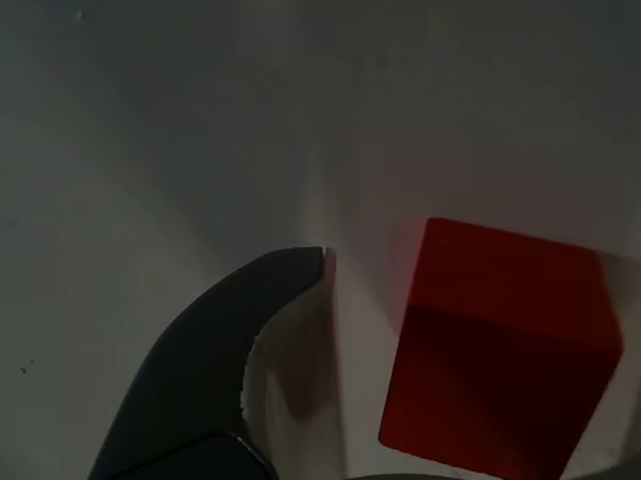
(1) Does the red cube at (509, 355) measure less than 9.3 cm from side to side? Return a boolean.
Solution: true
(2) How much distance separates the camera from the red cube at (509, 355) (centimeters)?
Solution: Depth: 10.4 cm.
